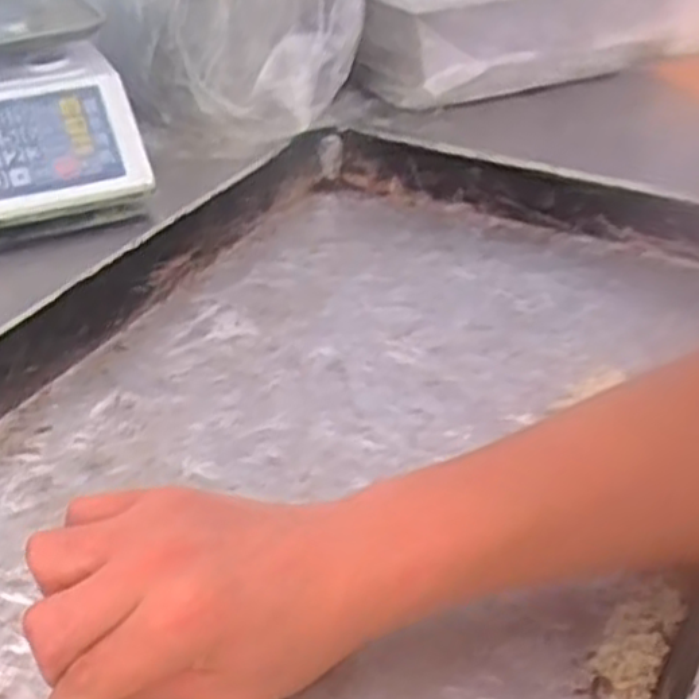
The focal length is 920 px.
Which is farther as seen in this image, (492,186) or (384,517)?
(492,186)

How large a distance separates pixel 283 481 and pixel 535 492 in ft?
0.537

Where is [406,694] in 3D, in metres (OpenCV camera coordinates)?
(0.025, 0.147, 0.381)

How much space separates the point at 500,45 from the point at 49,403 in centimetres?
61.7

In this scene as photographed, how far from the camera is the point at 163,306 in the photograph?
0.645m

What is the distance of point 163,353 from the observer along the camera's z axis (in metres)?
0.594

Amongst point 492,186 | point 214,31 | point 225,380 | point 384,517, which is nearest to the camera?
point 384,517

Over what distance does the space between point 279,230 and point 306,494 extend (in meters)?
0.306

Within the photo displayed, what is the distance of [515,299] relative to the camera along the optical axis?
2.184 ft

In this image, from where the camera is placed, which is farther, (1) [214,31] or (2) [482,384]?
(1) [214,31]

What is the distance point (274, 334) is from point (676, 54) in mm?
716

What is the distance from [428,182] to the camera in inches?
30.67

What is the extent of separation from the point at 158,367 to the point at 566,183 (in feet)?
1.145

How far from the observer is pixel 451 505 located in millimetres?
370

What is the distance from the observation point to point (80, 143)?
74.3 centimetres

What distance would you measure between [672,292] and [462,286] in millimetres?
144

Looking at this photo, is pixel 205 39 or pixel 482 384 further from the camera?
pixel 205 39

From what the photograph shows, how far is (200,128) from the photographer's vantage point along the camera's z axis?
2.975 ft

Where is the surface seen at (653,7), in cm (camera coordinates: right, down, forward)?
(30.5, -33.8, 107.1)

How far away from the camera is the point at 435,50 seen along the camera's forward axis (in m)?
0.938

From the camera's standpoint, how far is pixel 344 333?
61.9 centimetres

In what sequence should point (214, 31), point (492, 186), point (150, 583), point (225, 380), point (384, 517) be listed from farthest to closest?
point (214, 31) → point (492, 186) → point (225, 380) → point (384, 517) → point (150, 583)

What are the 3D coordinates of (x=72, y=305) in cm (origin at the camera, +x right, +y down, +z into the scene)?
(-17.5, -2.7, 58.0)
